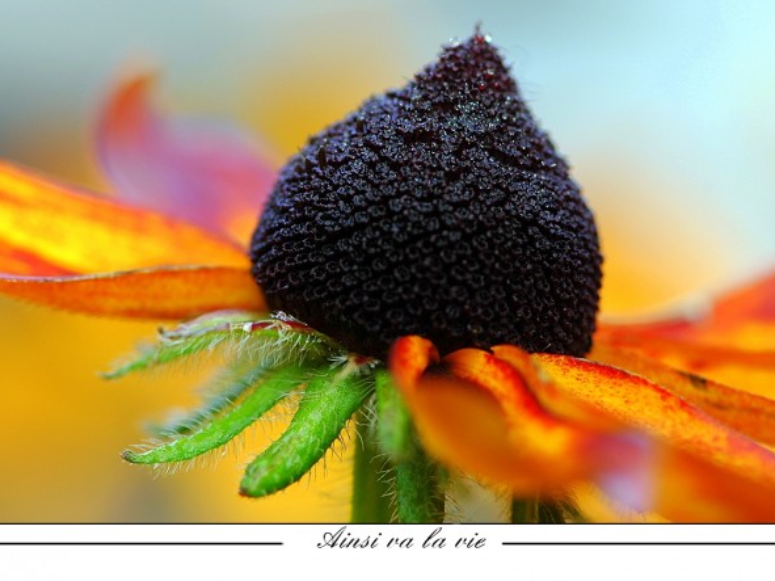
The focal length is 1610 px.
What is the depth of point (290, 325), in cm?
8.4
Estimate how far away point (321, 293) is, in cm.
8.3
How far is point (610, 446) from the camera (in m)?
0.070
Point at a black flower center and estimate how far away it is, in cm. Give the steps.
Pixel: (434, 222)
Edges: (261, 217), (594, 227)
Span in pixels = sqrt((594 - 261)^2 + (227 - 217)^2) = 333 px
Physical span: about 1.8 cm
Depth = focal length * physical span / span in pixels = 1610 * 1.8 / 333 = 8.7 cm
